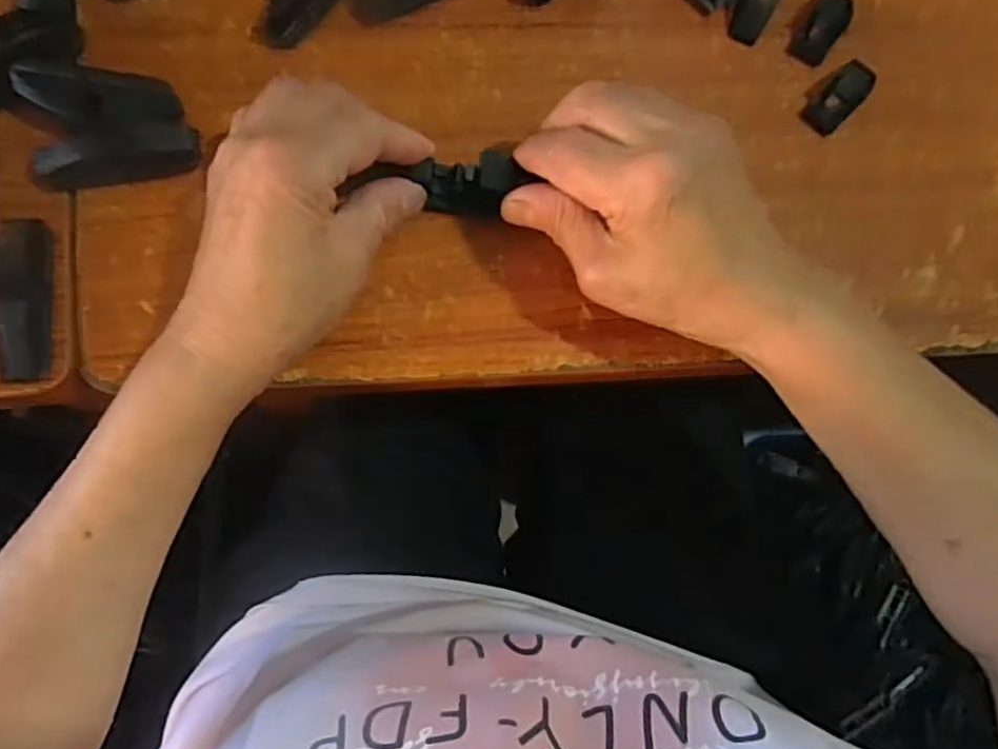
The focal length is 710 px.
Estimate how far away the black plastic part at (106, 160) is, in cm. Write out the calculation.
Edges: (31, 169), (200, 146)
Real span ≈ 7.9 cm
Span in pixels = √((200 − 31)² + (169 − 146)²) = 171 px
Distance from the camera = focal length × real span / span in pixels = 710 × 7.9 / 171 = 32.8 cm
